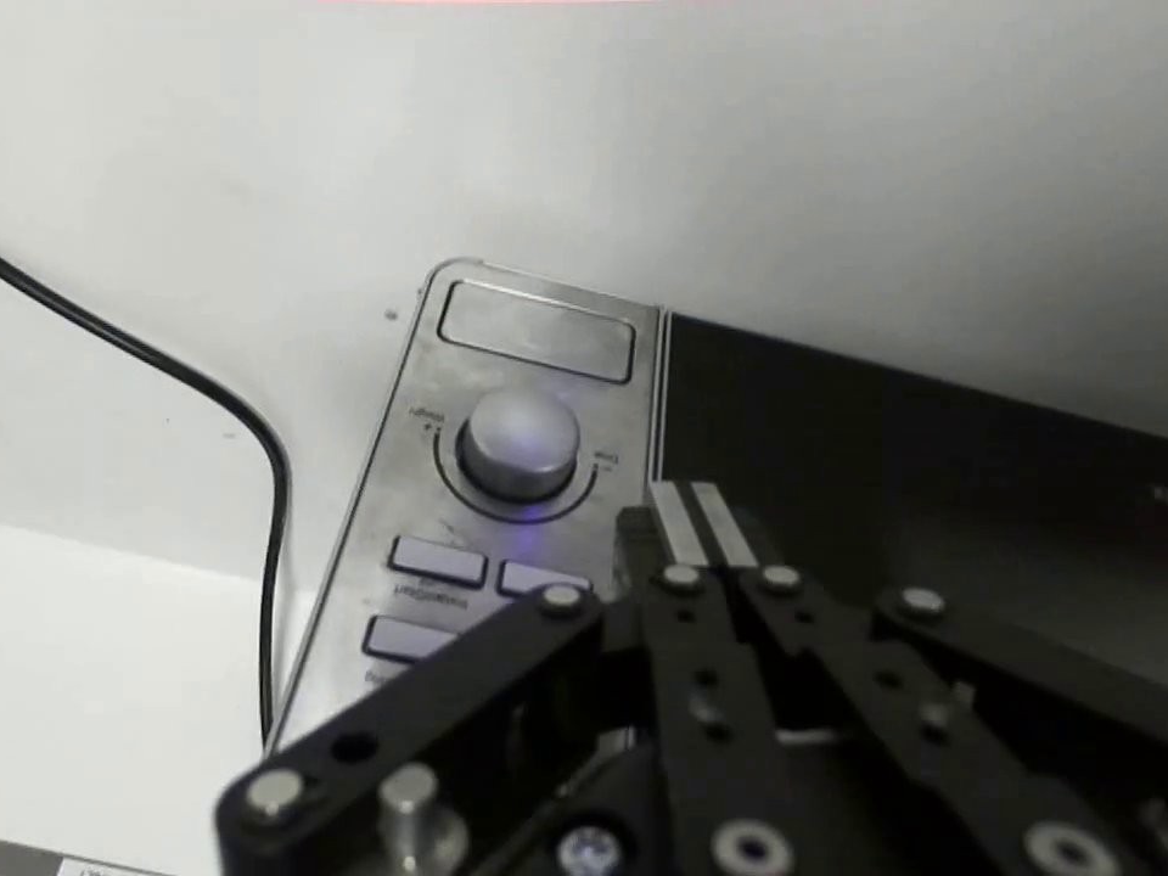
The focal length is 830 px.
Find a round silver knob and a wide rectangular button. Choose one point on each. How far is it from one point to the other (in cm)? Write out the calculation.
Round silver knob: pixel (522, 439), depth ≈ 21.7 cm
Wide rectangular button: pixel (538, 332), depth ≈ 25.5 cm
Offset across the image ≈ 3.3 cm
Depth offset = 25.5 − 21.7 = 3.8 cm
Total distance = √(offset across the image² + depth offset²) = √(3.3² + 3.8²) = 5.0 cm
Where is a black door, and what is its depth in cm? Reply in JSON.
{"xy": [922, 487], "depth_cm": 24.9}
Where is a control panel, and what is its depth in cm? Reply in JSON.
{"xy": [386, 511], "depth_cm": 20.9}
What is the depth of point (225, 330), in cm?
33.7
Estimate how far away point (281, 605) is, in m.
0.504
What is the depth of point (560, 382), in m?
0.246
